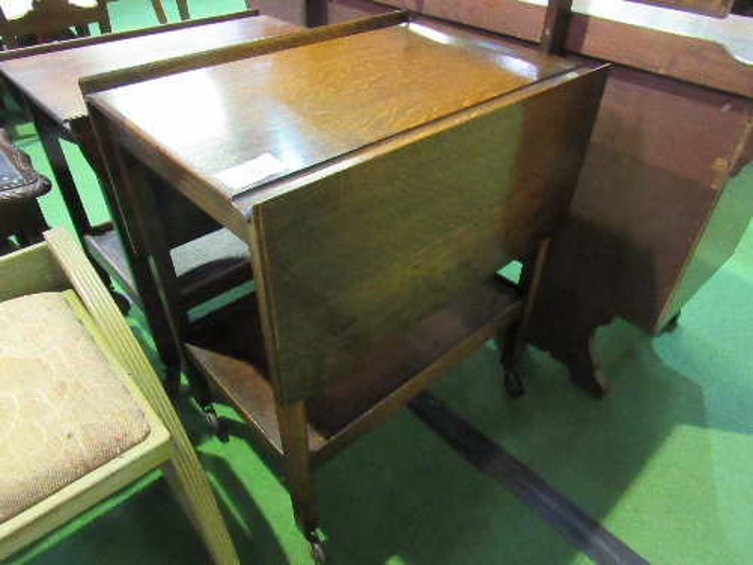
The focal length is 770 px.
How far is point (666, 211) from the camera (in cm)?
138.5
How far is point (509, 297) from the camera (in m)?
1.555
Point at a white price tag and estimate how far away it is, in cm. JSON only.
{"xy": [252, 172], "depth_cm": 95.3}
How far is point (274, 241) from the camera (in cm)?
92.2
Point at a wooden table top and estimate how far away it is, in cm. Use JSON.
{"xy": [320, 101], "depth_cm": 113.3}
